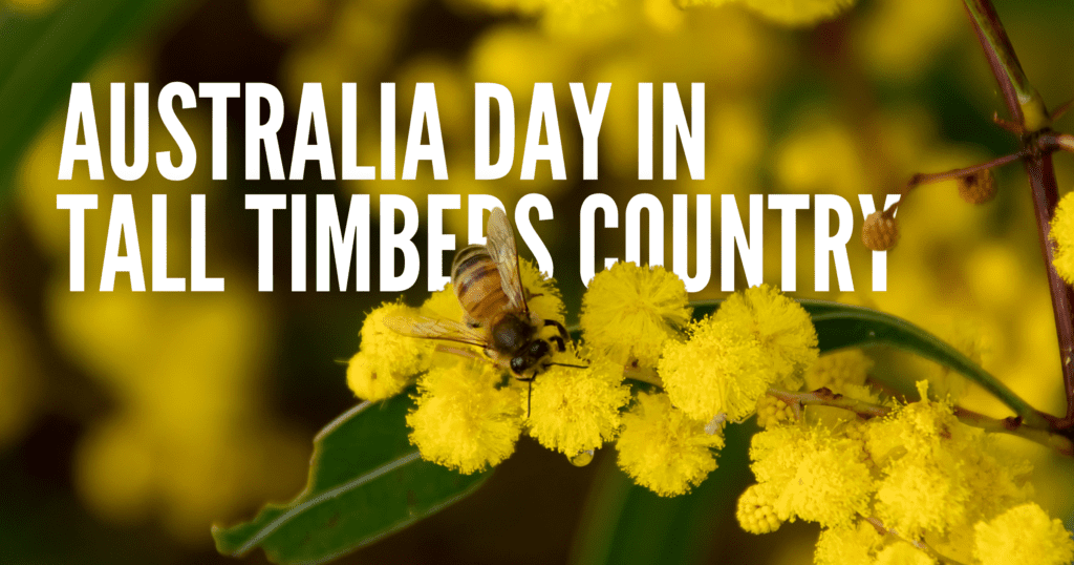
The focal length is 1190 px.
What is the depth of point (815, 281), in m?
0.14
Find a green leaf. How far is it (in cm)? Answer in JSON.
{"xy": [894, 335], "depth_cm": 9.6}
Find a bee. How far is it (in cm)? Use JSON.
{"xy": [492, 309], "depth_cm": 10.6}
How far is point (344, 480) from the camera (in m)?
0.10
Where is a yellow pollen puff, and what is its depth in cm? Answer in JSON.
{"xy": [812, 474], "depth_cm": 8.7}
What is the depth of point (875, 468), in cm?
9.1
